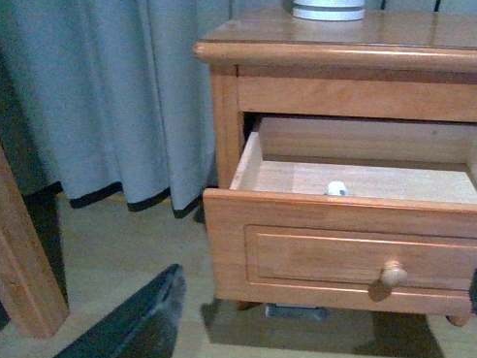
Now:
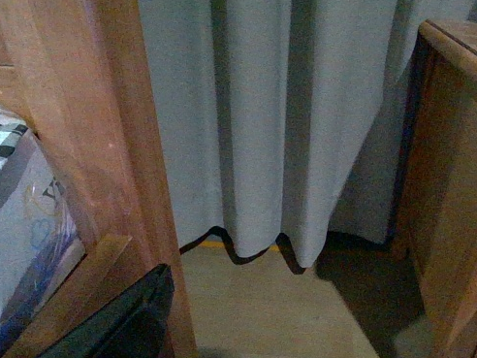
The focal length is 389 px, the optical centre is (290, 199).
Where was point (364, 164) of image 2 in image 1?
hidden
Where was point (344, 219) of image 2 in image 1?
hidden
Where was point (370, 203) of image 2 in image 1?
hidden
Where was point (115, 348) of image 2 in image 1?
on the gripper
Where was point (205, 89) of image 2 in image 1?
hidden
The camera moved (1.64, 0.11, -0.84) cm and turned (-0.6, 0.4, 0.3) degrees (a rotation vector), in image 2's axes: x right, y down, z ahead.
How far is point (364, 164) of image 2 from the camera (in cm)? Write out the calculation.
Match in image 1: hidden, so can't triangulate
Estimated depth ≈ 79.0 cm
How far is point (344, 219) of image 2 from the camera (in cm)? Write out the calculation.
Match in image 1: hidden, so can't triangulate
Estimated depth ≈ 88.0 cm
